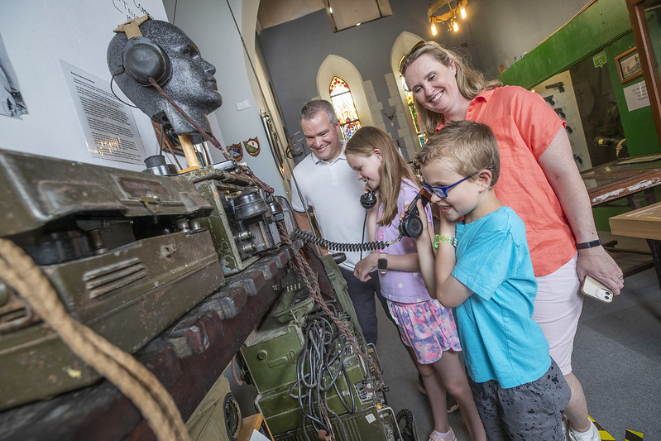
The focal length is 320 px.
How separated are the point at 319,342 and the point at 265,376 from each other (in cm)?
28

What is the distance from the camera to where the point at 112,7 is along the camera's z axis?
1574 mm

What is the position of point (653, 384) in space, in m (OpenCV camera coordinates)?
(1.83, 0.93, 1.83)

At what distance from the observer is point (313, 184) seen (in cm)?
219

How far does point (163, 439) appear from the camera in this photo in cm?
34

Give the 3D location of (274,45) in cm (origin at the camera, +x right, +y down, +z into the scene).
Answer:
(-171, -531, 981)

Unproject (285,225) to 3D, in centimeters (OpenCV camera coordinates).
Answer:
(-18, 2, 129)

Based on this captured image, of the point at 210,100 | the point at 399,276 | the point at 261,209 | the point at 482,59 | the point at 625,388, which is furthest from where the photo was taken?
the point at 482,59

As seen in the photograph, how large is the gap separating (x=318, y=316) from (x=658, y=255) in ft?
8.84

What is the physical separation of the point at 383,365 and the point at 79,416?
2.84 metres

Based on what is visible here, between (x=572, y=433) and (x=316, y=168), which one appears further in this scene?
(x=316, y=168)

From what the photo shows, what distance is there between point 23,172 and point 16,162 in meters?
0.01

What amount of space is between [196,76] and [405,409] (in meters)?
2.14

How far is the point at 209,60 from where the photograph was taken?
4113mm

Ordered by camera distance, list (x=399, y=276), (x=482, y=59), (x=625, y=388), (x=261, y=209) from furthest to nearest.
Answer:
(x=482, y=59) → (x=625, y=388) → (x=399, y=276) → (x=261, y=209)

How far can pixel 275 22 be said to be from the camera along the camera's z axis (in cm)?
976

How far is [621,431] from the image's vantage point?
5.25 ft

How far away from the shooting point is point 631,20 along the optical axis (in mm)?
2686

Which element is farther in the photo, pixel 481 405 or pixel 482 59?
pixel 482 59

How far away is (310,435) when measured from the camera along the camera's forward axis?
4.47 feet

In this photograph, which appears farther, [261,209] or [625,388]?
[625,388]

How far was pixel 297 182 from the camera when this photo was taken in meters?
2.26

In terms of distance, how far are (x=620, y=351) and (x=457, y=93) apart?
212 cm
